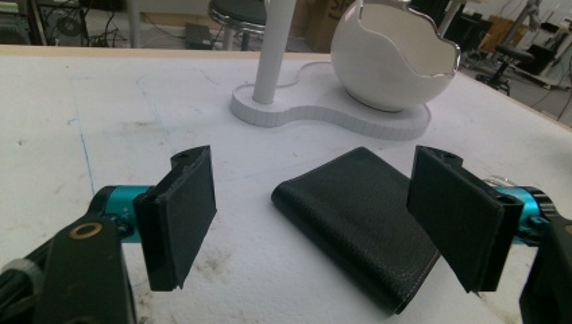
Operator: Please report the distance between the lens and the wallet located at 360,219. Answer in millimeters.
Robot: around 184 millimeters
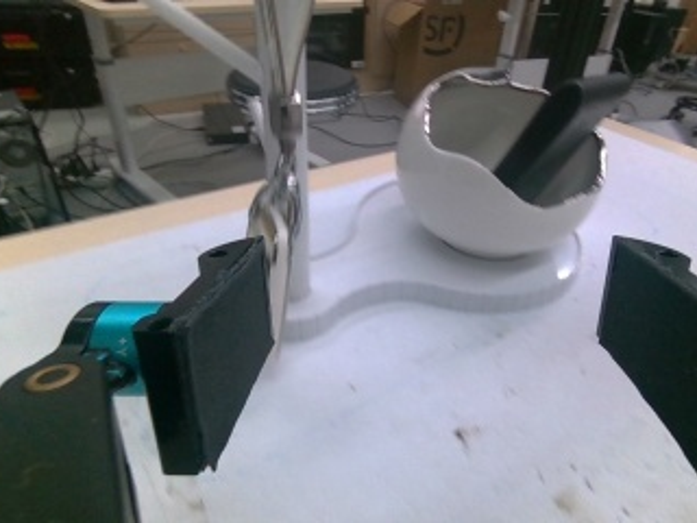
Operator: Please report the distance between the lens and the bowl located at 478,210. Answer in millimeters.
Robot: around 266 millimeters
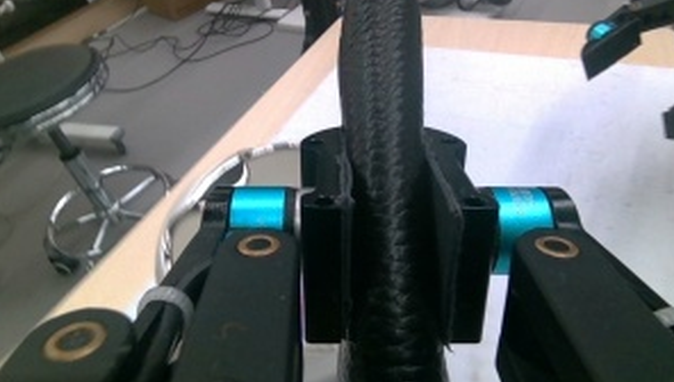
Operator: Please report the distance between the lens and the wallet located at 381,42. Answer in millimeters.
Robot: around 125 millimeters
